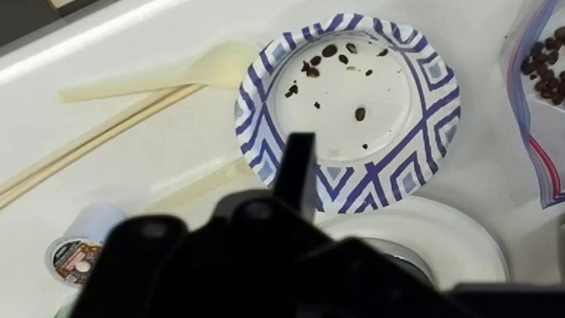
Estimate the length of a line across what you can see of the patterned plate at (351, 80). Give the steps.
True span ≈ 14.5 cm
Edge pixels: (251, 64), (443, 155)
Apparent span = √((443 − 251)² + (155 − 64)²) = 212 px
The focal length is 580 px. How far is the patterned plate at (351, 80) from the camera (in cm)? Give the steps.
Distance from the camera = focal length × true span / apparent span = 580 × 14.5 / 212 = 39.7 cm
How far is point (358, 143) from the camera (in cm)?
43.5
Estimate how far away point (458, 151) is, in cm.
45.1
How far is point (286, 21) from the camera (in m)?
0.391
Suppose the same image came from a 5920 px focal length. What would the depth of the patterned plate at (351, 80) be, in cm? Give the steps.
Distance from the camera = focal length × true span / apparent span = 5920 × 14.5 / 212 = 404.9 cm
